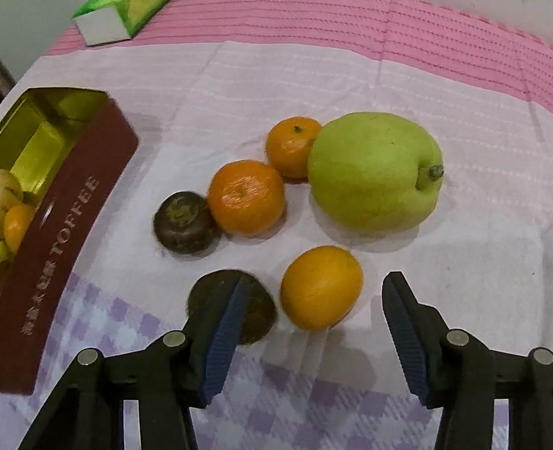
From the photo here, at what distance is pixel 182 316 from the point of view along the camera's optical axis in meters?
0.16

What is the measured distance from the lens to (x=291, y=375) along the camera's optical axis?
0.14 metres

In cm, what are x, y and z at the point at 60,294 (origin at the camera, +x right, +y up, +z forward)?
(-15.3, -5.1, 17.5)

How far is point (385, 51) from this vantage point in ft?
0.75

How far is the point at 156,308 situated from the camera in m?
0.16

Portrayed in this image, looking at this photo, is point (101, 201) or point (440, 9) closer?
point (101, 201)

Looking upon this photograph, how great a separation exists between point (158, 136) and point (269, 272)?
13.8cm

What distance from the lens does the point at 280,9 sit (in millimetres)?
281

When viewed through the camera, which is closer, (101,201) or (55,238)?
(55,238)

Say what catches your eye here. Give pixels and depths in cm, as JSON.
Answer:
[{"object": "dark passion fruit", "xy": [257, 311], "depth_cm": 13.4}, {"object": "gold toffee tin", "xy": [62, 255], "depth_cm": 17.2}, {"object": "pink-and-purple tablecloth", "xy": [493, 120], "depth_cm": 18.4}, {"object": "green pear", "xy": [373, 173], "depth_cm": 11.5}]

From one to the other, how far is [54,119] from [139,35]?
0.483ft

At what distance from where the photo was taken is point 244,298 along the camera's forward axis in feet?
0.37

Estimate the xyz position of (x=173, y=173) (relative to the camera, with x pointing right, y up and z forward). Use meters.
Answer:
(-0.070, 0.034, 0.200)

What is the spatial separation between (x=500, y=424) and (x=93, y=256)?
0.27m

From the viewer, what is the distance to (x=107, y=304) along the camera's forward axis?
0.551 ft

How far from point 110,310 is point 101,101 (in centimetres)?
14.7

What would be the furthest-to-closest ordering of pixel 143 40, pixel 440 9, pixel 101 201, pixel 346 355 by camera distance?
1. pixel 143 40
2. pixel 440 9
3. pixel 101 201
4. pixel 346 355

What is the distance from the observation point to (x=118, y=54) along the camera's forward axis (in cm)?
29.4
